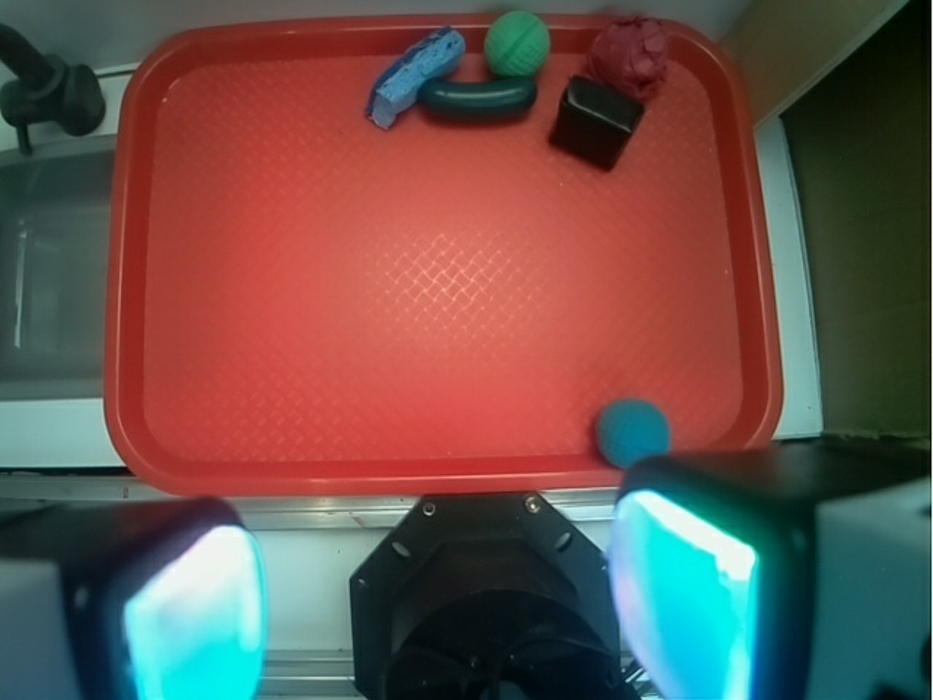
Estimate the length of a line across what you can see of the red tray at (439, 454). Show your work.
True span ≈ 40.8 cm
Opposite edges: (110, 263), (766, 246)
Span in the image = √((766 - 110)² + (263 - 246)²) = 656 px
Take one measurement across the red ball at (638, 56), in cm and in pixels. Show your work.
True span ≈ 4.7 cm
Opposite edges: (596, 37), (667, 69)
Span in the image = √((667 - 596)² + (69 - 37)²) = 78 px
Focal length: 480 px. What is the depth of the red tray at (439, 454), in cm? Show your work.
Depth = focal length · true span / span in the image = 480 · 40.8 / 656 = 29.9 cm
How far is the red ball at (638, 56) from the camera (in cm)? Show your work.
Depth = focal length · true span / span in the image = 480 · 4.7 / 78 = 28.9 cm
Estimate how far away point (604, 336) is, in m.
0.298
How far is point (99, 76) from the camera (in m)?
0.317
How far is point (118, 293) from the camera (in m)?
0.281
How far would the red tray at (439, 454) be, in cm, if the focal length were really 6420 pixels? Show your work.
Depth = focal length · true span / span in the image = 6420 · 40.8 / 656 = 399.3 cm
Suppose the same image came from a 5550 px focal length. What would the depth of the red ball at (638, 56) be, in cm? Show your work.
Depth = focal length · true span / span in the image = 5550 · 4.7 / 78 = 334.4 cm
